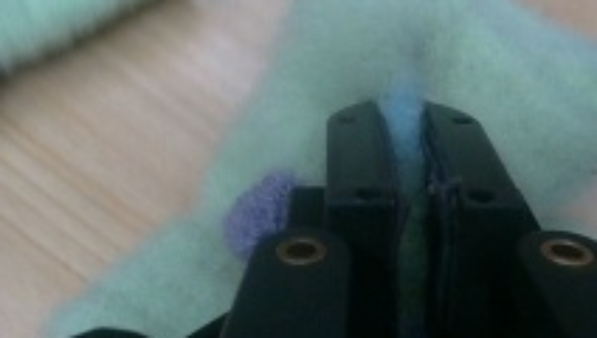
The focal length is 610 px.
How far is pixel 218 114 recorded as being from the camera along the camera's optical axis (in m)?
0.146

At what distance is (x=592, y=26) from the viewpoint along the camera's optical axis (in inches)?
6.02

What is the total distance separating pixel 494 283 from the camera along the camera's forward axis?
76mm

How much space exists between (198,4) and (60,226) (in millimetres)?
65

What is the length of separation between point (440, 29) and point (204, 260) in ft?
0.183

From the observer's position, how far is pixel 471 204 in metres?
0.074

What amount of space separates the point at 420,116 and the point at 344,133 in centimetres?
1.5

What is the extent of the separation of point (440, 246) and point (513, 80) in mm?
42

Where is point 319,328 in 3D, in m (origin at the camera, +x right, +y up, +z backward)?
(0.002, -0.015, -0.059)

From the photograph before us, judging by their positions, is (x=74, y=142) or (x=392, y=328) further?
(x=74, y=142)

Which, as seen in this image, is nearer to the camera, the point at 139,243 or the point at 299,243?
the point at 299,243

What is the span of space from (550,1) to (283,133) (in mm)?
96

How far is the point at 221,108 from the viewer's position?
0.480 ft

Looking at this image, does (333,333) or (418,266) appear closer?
(333,333)

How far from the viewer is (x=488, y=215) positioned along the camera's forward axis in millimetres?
74

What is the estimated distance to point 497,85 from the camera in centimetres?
10.5

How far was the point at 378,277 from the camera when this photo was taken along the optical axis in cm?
7.6

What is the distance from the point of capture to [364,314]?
0.077 metres

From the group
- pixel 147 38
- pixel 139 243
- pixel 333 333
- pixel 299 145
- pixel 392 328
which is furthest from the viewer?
pixel 147 38

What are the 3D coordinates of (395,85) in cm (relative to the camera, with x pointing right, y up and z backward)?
(1.6, 1.3, -9.7)

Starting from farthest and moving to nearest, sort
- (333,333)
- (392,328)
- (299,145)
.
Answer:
(299,145), (392,328), (333,333)

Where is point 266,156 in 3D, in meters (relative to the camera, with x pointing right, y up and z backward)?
(-0.005, 0.002, -0.105)

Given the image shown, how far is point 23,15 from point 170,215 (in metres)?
0.055
